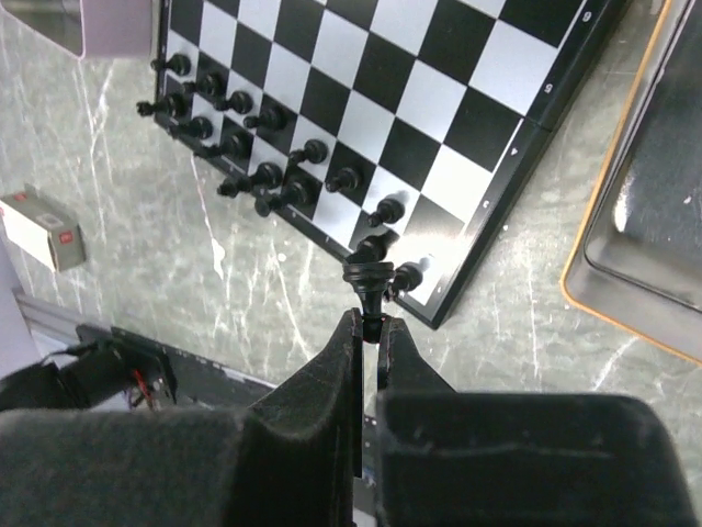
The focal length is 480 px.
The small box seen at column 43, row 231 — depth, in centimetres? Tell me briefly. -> 56.6 cm, roughly.
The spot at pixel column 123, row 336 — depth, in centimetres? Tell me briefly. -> 62.0 cm, roughly.
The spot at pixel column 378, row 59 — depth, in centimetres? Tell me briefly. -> 25.3 cm, roughly.
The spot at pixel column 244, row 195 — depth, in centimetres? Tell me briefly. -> 38.8 cm, roughly.
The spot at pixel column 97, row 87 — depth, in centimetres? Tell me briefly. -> 45.5 cm, roughly.
